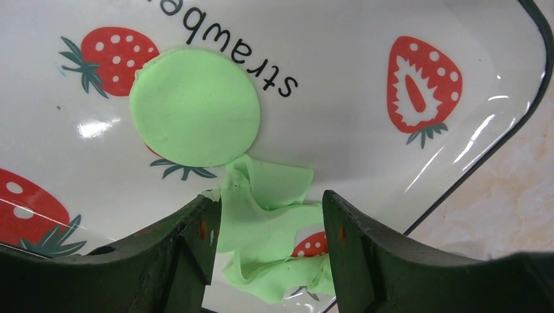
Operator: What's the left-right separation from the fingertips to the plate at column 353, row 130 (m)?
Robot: right: 0.050 m
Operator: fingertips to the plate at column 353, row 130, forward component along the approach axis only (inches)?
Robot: 1.6 in
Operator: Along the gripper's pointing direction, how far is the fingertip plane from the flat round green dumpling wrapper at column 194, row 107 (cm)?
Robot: 3.1 cm
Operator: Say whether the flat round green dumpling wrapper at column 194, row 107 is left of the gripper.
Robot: yes
